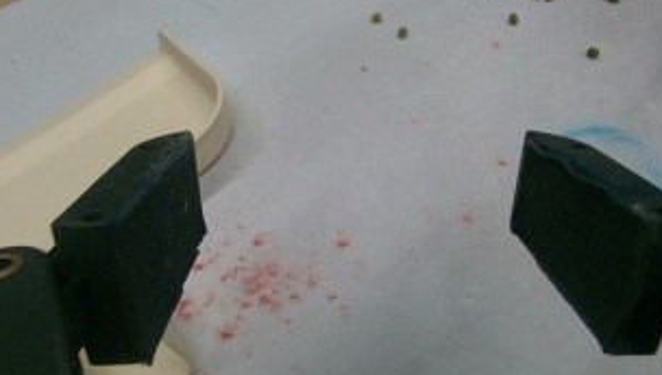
Distance from camera to the surface at (25, 16): does it exceed 30 in? True or false? -> False.
The surface at (271, 57): how much farther than the surface at (366, 230)? -> Approximately 3.0 in.
What distance separates the surface at (225, 9) from the camera? -> Approximately 11.3 in.
Give me the range from the camera to the surface at (103, 164). -> Approximately 8.7 in.
